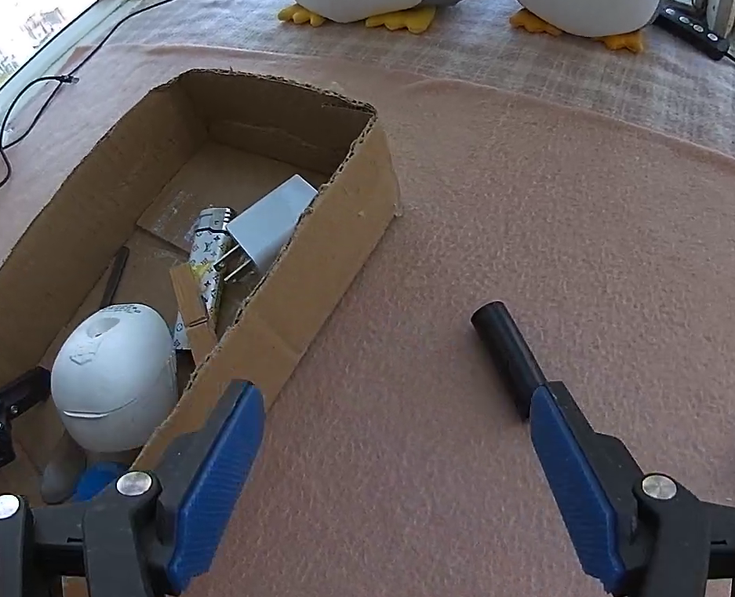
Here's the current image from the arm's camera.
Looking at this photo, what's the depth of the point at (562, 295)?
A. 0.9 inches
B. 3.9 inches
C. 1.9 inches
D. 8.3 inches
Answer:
D
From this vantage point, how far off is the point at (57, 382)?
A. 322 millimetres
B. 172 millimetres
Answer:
B
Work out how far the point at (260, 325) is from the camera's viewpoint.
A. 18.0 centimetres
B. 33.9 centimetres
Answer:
A
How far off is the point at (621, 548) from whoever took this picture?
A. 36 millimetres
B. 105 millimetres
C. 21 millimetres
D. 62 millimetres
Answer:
D
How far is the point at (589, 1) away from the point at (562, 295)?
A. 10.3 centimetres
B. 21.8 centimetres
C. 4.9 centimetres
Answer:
B
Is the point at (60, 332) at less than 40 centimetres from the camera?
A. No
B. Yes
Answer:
B
